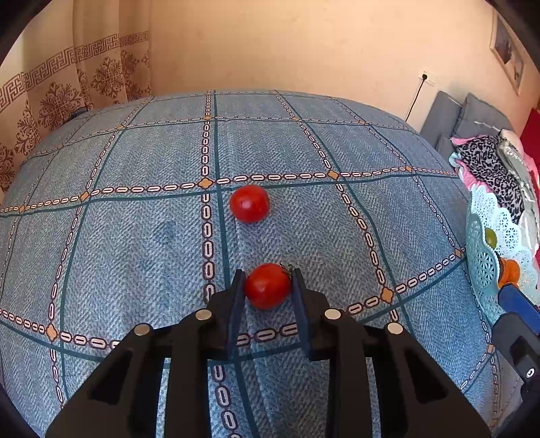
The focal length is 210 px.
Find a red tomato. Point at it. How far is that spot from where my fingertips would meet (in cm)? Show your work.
Where the fingertips would meet: at (267, 276), depth ~ 13.1 cm
Red tomato: at (250, 202), depth ~ 14.3 cm
Forward = object depth - fingertip depth = 14.3 - 13.1 = 1.2 cm
Right of the fingertips ~ -1.2 cm
Down from the fingertips ~ -4.8 cm
Total distance = sqrt(forward**2 + right**2 + down**2) = sqrt(1.2**2 + (-1.2)**2 + (-4.8)**2) = 5.1 cm
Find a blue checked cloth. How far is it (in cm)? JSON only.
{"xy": [120, 231], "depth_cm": 13.0}
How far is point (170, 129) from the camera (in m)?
0.218
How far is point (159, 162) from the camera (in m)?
0.181
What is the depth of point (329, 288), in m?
0.132
